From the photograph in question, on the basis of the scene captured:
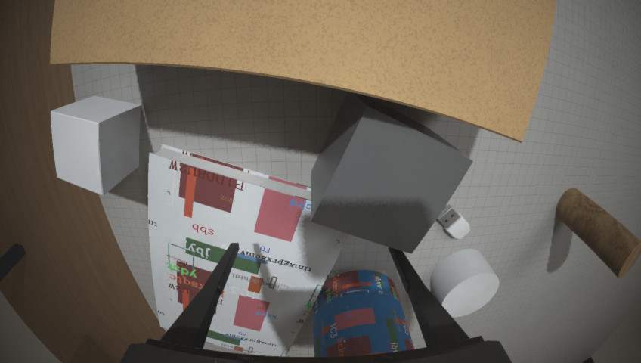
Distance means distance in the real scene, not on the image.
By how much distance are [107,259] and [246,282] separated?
165.5 centimetres

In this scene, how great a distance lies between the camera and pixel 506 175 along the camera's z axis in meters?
0.16

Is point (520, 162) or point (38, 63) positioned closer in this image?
point (520, 162)

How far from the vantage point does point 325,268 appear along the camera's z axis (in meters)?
0.17

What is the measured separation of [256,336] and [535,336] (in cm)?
41.4

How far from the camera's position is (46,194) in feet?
3.43

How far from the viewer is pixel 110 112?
0.11 m

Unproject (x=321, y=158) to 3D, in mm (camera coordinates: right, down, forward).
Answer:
(1, -12, 141)

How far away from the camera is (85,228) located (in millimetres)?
1145

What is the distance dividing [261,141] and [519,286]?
0.28 metres

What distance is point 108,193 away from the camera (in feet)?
0.53

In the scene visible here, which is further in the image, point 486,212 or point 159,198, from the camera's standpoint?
point 486,212

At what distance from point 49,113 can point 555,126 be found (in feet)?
5.54

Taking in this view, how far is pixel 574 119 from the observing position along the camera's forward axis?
0.469 feet

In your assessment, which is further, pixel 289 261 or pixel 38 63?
pixel 38 63

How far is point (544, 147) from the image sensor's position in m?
0.15

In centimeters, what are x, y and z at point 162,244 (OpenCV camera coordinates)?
(-10.6, 4.3, 16.1)
